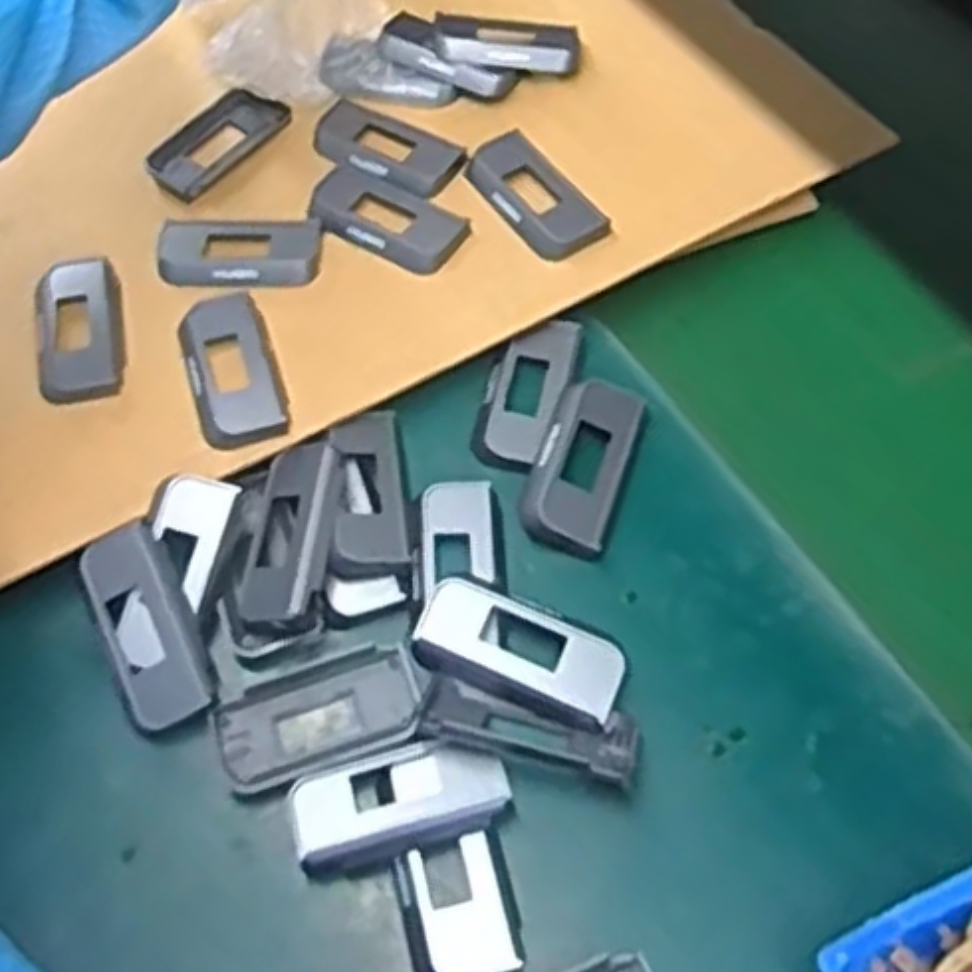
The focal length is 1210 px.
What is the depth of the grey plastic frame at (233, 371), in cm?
52.1
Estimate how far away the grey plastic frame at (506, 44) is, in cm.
62.6
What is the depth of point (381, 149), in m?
0.596
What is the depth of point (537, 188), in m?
0.566
